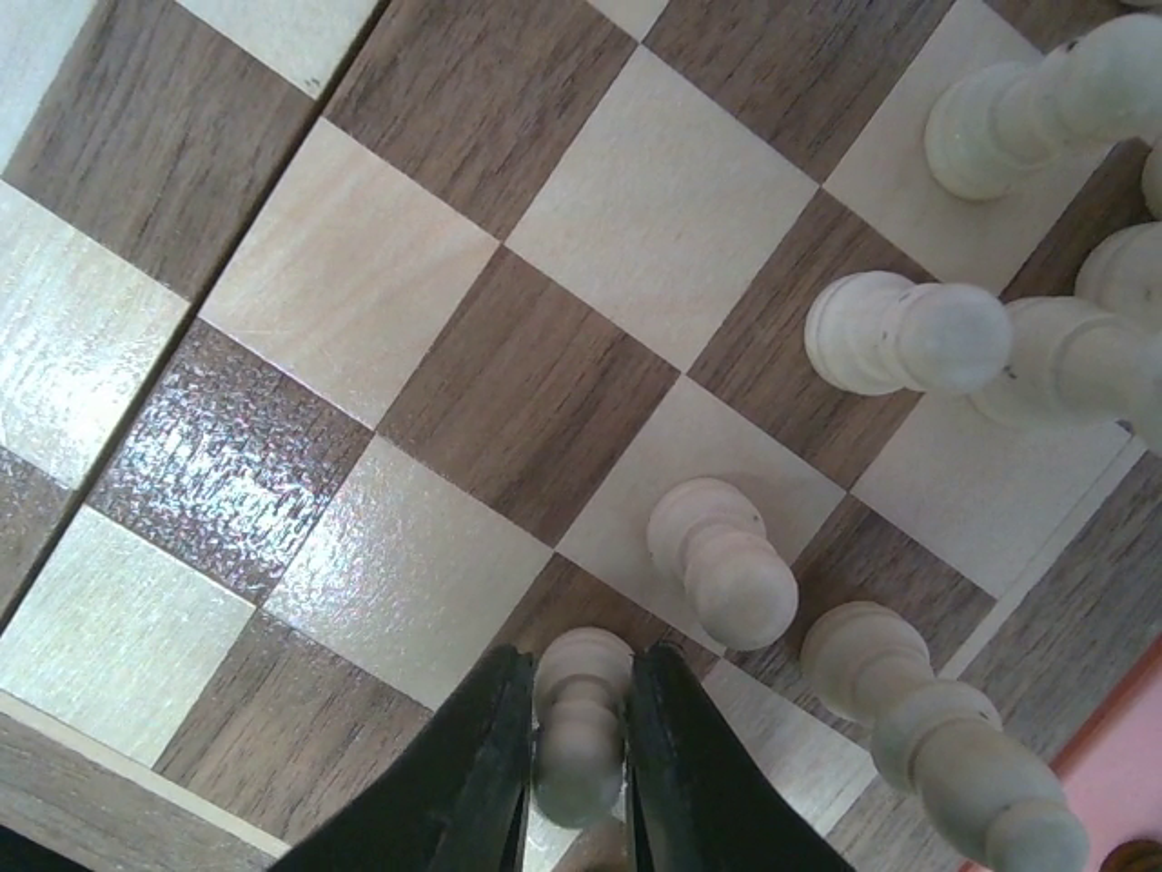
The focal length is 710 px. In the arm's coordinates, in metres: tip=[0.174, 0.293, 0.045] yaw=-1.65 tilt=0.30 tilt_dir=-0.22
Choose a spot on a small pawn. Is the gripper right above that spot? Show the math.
Small pawn: pixel (703, 535)
Spot straight below the gripper: (589, 687)
Offset right in the image ≈ 0.013 m
Offset up in the image ≈ 0.023 m
Image right, in the arm's axes = (cos(yaw), sin(yaw)) = (cos(-1.65), sin(-1.65)) = (-0.079, -0.997)
Image up, in the arm's axes = (-sin(yaw), cos(yaw)) = (0.997, -0.079)
Move = offset right × image right + offset up × image up = 0.013 × (-0.079, -0.997) + 0.023 × (0.997, -0.079) = (0.022, -0.015) m
Goal = tip + move = (0.174, 0.293) + (0.022, -0.015) = (0.196, 0.278) m
Distance to move = √(0.022² + (-0.015)²) = 0.027 m
Lined up (within 0.02 m)? 0.027 ≥ 0.02, so no
